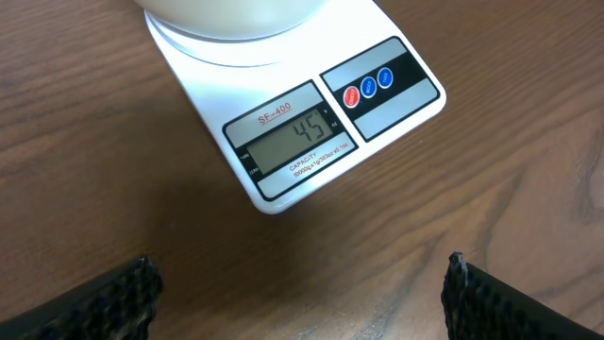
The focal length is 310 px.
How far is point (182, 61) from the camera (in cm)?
19.7
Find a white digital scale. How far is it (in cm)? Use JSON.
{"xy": [309, 94], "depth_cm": 19.7}
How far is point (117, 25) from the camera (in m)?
0.234
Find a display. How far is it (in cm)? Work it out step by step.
Position in the image: (307, 130)
Opposite edges: (255, 161), (325, 119)
Span in the image = sqrt((325 - 255)**2 + (161 - 119)**2) = 82 px
Physical span ~ 5.1 cm
Depth = focal length * physical span / span in the image = 310 * 5.1 / 82 = 19.3 cm
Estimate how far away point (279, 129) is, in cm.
18.9
